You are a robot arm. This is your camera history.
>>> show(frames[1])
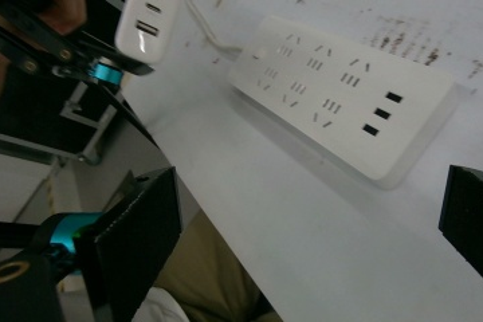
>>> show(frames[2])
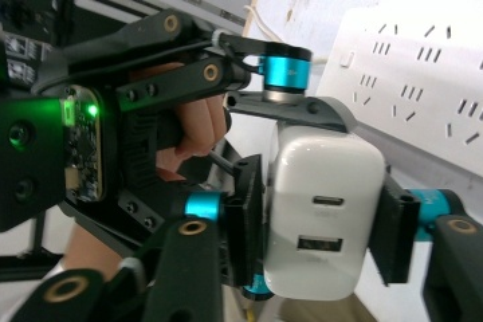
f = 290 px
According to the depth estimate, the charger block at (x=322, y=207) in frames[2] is 6.2 centimetres from the camera.
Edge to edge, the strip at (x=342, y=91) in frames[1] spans 8.4 centimetres.
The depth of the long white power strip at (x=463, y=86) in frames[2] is 16.2 centimetres.
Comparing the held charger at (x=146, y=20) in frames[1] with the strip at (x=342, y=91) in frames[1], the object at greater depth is the strip.
